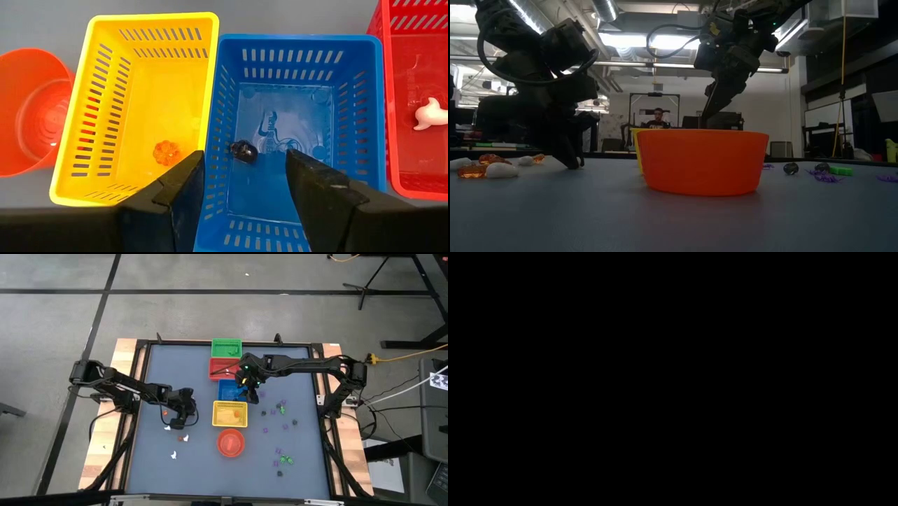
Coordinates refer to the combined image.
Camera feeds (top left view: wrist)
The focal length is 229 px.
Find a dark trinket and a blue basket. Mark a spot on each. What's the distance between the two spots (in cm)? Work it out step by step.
Dark trinket: pixel (244, 150), depth ~ 19.1 cm
Blue basket: pixel (297, 133), depth ~ 20.0 cm
Difference across the image ~ 5.0 cm
Depth difference = 20.0 - 19.1 = 0.9 cm
Distance = sqrt(difference across the image**2 + depth difference**2) = sqrt(5.0**2 + 0.9**2) = 5.1 cm
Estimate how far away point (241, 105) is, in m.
0.214
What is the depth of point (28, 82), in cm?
24.0
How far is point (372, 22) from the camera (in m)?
0.180
